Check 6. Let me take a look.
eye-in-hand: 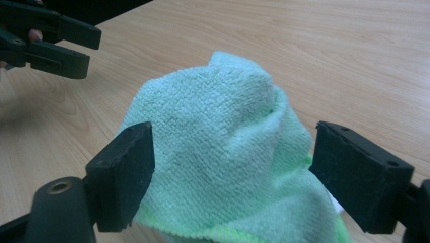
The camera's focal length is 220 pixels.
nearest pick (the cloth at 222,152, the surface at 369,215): the surface at 369,215
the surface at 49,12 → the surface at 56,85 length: 10.8 centimetres
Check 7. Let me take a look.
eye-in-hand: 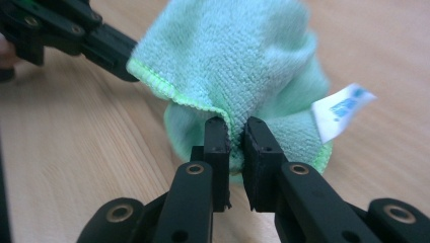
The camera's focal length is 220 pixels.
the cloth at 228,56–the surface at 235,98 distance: 2.0 centimetres
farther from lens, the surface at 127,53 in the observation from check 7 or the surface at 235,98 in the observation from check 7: the surface at 127,53 in the observation from check 7
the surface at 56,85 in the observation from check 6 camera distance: 29.5 centimetres
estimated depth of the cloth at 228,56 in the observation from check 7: 10.2 centimetres
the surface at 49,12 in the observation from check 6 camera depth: 22.0 centimetres
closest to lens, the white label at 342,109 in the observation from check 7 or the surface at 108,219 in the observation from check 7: the surface at 108,219 in the observation from check 7
